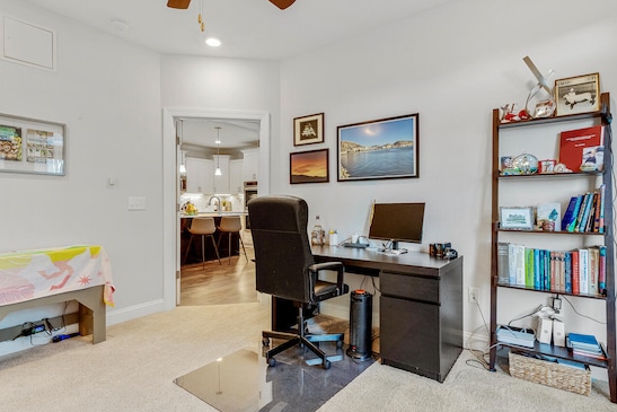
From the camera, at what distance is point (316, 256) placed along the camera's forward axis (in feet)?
8.35

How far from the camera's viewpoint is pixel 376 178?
3023mm

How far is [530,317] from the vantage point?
2.32 m

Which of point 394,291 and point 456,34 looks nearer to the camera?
point 394,291

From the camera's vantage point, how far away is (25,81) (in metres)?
2.54

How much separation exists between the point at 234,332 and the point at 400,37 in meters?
2.93

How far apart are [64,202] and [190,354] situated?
1653mm

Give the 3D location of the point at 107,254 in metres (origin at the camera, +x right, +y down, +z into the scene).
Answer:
(-1.85, 0.45, 3.03)

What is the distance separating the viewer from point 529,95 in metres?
2.30

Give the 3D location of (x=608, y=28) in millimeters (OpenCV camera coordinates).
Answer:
(1853, -1093, 2092)

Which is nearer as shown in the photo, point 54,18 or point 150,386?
point 150,386

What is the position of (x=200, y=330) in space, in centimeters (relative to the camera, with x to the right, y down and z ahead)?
(-96, 110, 291)

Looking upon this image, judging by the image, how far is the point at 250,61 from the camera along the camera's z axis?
11.9ft

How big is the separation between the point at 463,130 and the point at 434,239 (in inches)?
34.6

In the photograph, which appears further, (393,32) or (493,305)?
(393,32)

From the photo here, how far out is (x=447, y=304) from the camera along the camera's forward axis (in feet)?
7.11

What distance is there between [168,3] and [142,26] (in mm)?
1034

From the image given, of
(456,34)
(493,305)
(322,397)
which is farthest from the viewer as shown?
(456,34)

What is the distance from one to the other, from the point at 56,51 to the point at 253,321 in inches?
112

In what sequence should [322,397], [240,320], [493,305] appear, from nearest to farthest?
[322,397] → [493,305] → [240,320]

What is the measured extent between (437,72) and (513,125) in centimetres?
78

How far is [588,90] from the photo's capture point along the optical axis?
2.05 metres

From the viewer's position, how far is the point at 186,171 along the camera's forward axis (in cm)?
795
